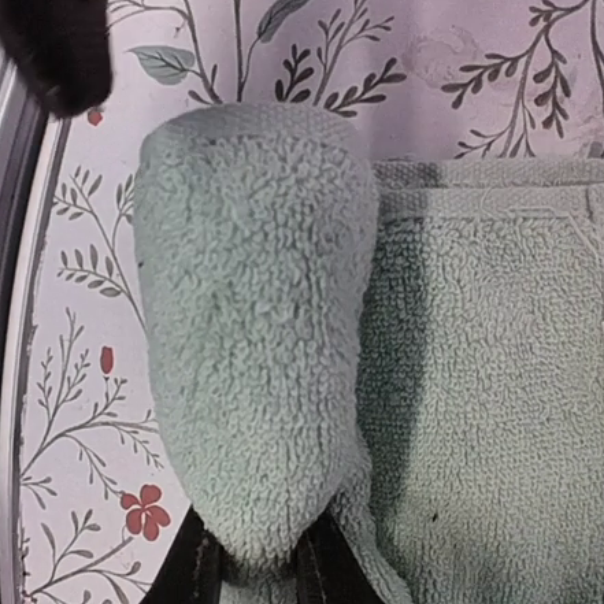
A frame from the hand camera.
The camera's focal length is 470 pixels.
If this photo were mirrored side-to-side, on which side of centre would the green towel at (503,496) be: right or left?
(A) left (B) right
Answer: A
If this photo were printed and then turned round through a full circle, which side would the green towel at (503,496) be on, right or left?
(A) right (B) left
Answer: A
